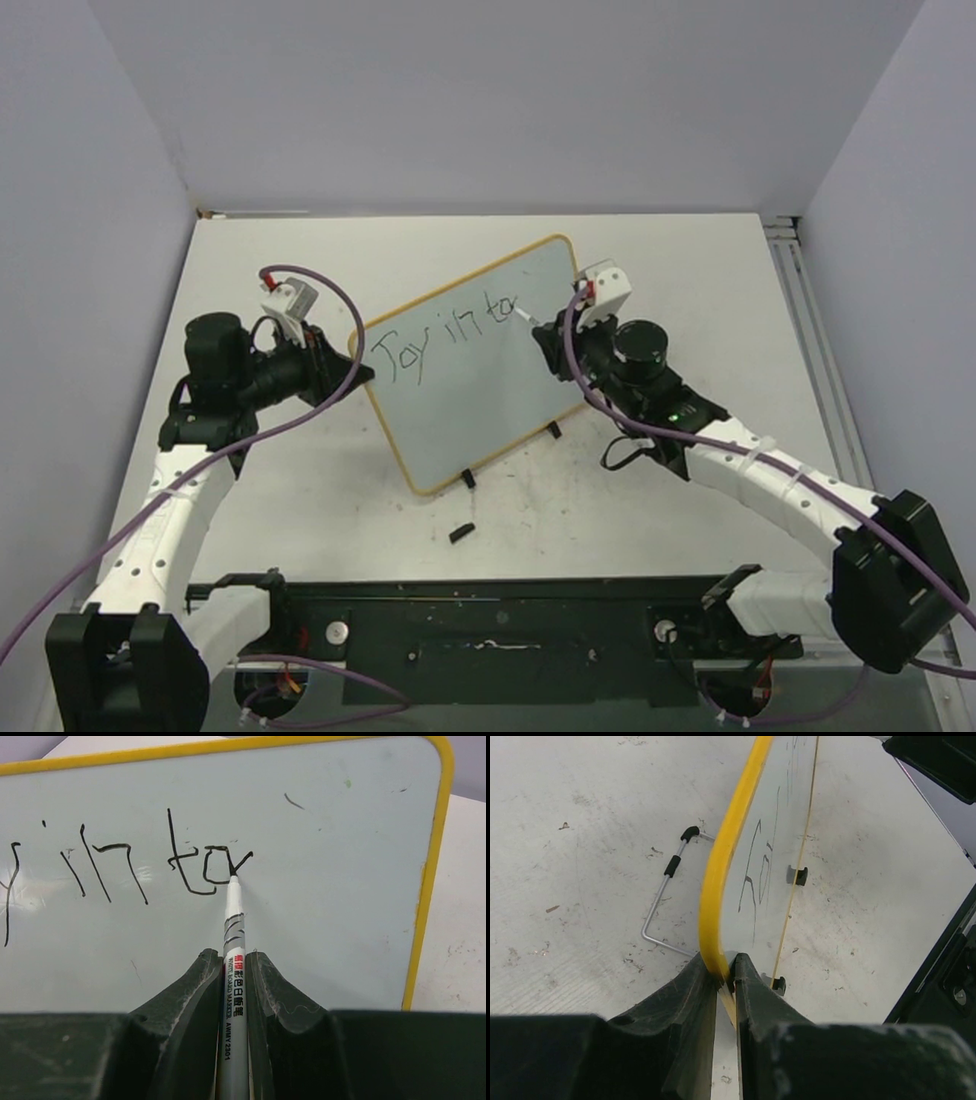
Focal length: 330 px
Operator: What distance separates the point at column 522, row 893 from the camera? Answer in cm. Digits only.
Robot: 30.7
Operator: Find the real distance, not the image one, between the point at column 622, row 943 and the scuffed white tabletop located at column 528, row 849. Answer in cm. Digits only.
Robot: 13.0
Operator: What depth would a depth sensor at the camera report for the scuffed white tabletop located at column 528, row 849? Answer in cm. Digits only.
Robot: 32.2
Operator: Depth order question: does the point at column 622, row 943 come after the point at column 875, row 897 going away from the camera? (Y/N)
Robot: N
